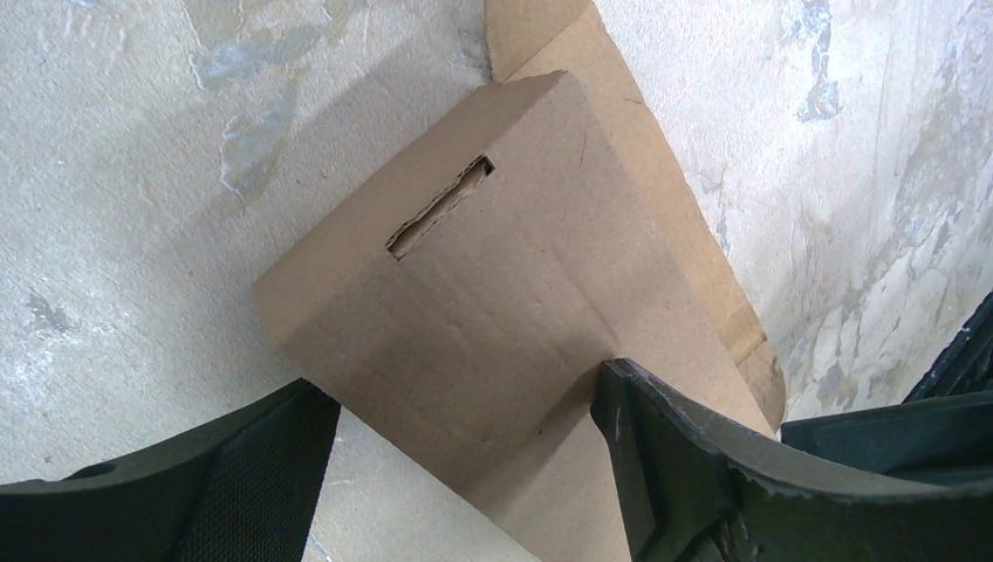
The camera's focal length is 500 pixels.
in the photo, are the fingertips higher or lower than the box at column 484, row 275 lower
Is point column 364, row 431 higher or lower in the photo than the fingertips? lower
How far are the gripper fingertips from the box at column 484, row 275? 4.1 centimeters
